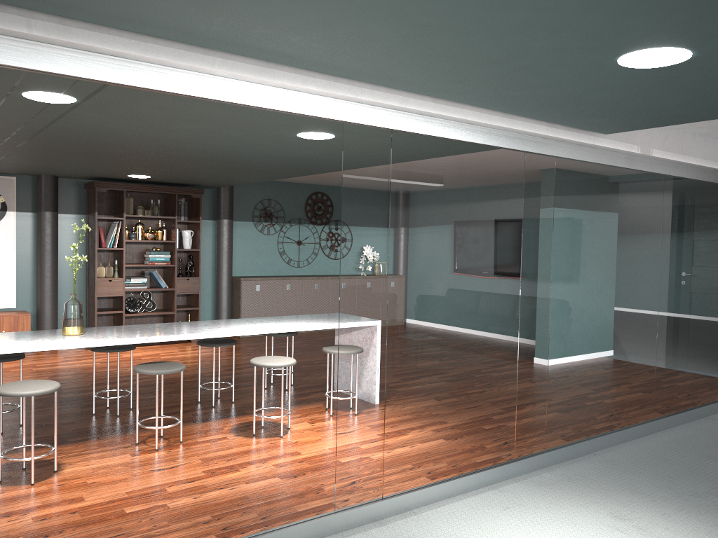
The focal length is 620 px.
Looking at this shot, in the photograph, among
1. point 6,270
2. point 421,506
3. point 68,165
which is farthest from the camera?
point 6,270

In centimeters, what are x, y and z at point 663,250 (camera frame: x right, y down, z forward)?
(221, -13, 452)

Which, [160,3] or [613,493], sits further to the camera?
[613,493]

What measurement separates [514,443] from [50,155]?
4.49 metres

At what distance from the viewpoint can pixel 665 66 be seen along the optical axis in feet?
7.73

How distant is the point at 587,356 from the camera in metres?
4.01

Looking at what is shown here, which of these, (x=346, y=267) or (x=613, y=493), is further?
(x=613, y=493)

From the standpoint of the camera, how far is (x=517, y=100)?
2964 mm

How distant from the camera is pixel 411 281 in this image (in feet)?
10.1

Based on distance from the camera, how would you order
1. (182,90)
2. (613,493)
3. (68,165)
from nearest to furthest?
(182,90), (613,493), (68,165)

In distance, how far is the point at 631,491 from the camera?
3.43 metres

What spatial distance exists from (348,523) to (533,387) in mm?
1433

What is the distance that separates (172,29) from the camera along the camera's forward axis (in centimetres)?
207

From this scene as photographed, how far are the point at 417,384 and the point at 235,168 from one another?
364 cm

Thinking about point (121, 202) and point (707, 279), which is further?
point (121, 202)

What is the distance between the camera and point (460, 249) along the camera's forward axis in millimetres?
3267

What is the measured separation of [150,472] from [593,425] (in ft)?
9.14

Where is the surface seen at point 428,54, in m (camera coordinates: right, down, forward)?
(0.26, -0.79, 2.28)

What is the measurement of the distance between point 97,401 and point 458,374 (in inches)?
126

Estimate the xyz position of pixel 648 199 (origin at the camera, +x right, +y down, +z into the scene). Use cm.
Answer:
(203, -49, 436)

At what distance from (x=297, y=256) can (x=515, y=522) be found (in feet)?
22.4

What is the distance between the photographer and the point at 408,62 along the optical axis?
239 centimetres

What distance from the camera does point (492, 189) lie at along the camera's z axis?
134 inches
